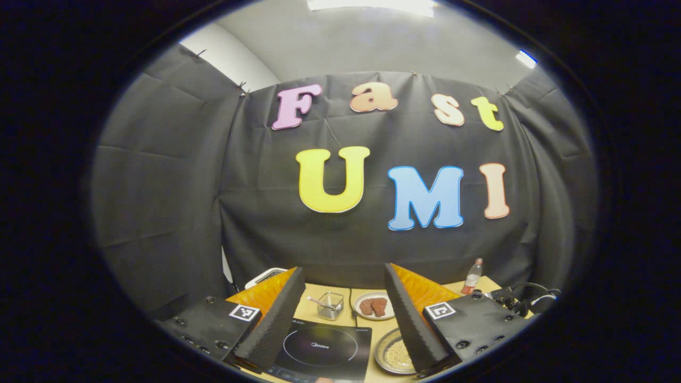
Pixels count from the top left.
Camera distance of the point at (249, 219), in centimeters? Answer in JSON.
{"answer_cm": 82.9}
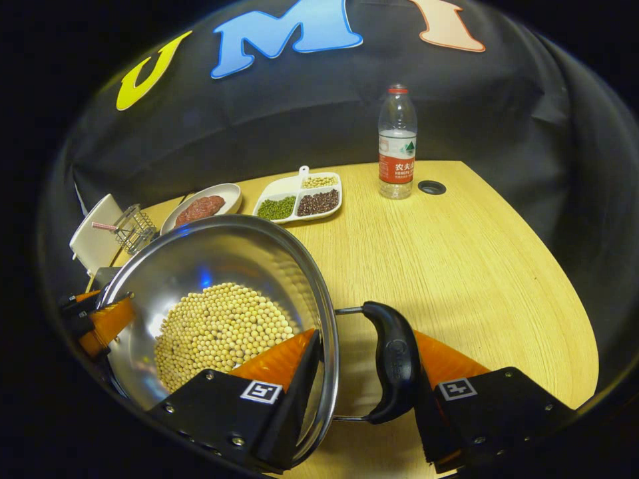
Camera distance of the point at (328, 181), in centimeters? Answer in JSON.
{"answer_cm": 42.0}
